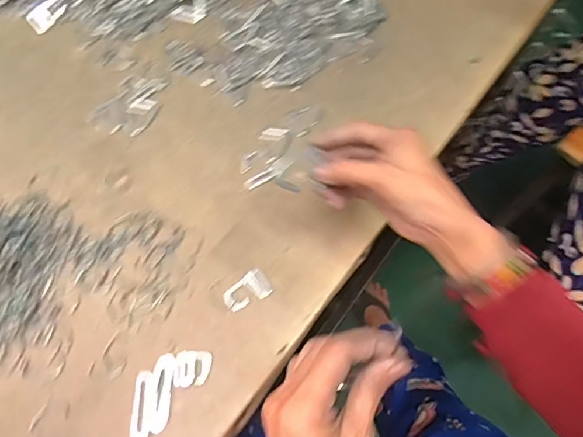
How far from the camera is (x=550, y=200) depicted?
1165 mm

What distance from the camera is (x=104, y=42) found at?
0.598 metres

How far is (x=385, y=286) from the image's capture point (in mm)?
1273

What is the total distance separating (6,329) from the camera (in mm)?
426

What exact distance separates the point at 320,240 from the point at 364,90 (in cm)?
21.6

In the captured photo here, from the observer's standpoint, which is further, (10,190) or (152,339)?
(10,190)

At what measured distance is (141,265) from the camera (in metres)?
0.460

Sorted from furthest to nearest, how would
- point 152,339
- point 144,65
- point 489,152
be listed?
point 489,152
point 144,65
point 152,339

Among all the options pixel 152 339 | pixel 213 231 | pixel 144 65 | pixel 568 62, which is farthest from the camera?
pixel 568 62

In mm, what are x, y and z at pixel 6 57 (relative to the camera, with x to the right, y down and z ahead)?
(-363, -205, 591)

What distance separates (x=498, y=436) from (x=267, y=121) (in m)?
0.449

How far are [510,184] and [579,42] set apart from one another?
0.520 m

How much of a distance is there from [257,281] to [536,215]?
1.051 m

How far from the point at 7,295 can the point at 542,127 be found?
836 millimetres

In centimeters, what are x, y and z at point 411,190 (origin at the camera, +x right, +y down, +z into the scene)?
(8.9, -2.1, 34.3)

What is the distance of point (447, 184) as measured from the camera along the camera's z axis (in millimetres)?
350

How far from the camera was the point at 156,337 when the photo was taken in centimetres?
42.7

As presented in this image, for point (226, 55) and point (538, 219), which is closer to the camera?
point (226, 55)

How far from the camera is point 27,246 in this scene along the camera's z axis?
1.501ft

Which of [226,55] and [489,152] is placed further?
[489,152]

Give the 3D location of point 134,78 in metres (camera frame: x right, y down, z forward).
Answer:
(-0.193, -0.172, 0.569)

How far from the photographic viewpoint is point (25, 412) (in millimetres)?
395

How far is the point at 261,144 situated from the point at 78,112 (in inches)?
8.89
